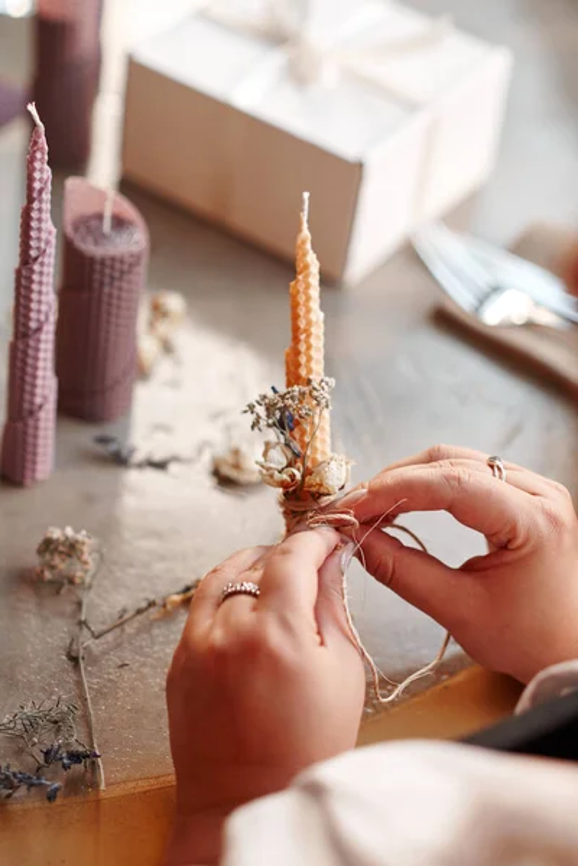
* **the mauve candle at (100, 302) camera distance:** 38.1 in
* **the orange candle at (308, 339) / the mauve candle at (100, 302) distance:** 6.6 in
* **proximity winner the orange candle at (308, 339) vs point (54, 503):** the orange candle at (308, 339)
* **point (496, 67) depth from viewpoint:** 47.3 in
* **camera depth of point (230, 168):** 45.7 in
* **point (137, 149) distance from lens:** 47.1 in
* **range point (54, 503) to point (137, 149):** 12.4 in
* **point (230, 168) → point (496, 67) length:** 7.4 in
